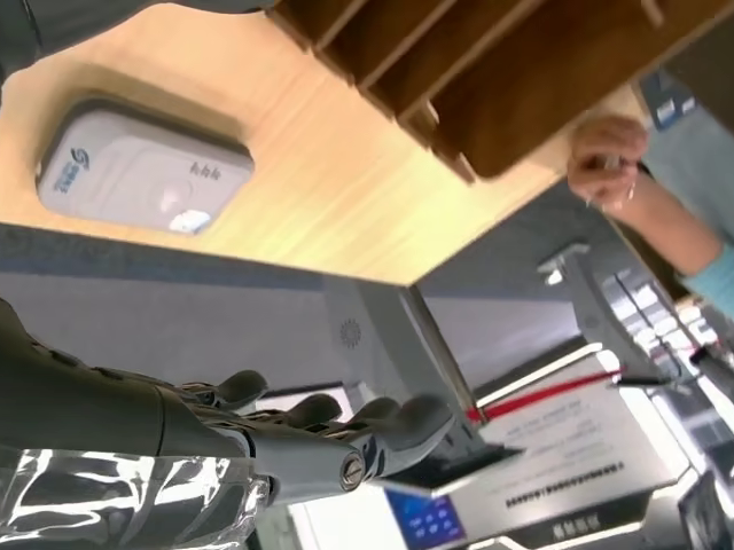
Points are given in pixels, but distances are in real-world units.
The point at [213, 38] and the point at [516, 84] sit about 168 millimetres from each other.
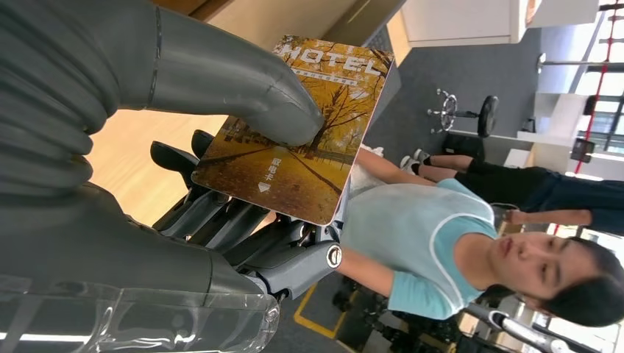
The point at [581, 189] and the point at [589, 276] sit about 1387 millimetres from each other.
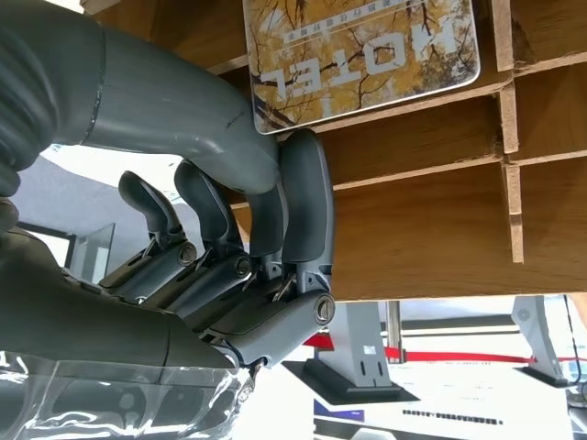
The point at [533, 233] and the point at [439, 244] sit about 39 millimetres from each other.
